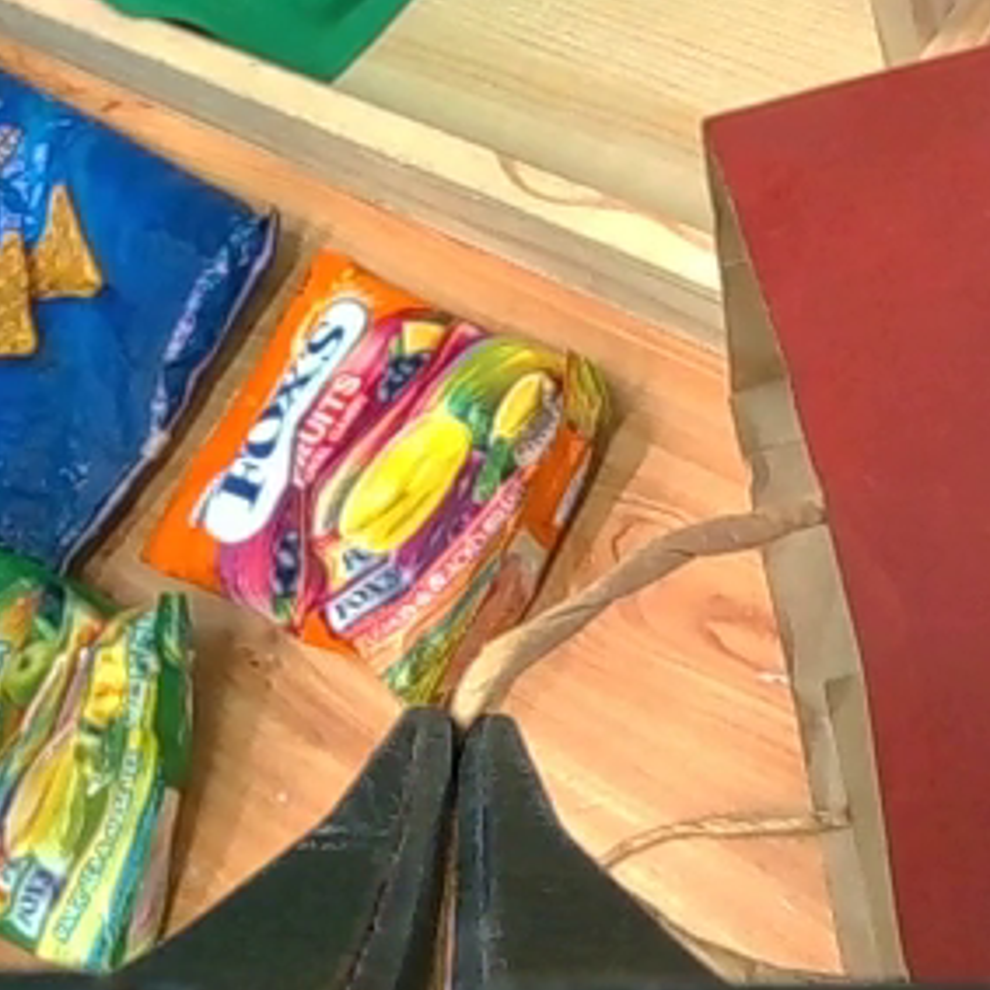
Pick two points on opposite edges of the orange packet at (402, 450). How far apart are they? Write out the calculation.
True size ≈ 12.1 cm
Edge pixels: (304, 637), (471, 321)
Apparent size = √((471 − 304)² + (637 − 321)²) = 357 px
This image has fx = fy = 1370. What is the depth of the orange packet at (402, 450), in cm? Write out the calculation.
Distance = focal length × true size ÷ apparent size = 1370 × 12.1 ÷ 357 = 46.4 cm
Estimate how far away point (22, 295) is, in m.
0.562
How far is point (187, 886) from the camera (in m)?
0.461
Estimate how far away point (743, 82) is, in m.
0.478
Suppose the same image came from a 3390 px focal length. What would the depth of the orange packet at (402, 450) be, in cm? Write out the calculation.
Distance = focal length × true size ÷ apparent size = 3390 × 12.1 ÷ 357 = 114.9 cm
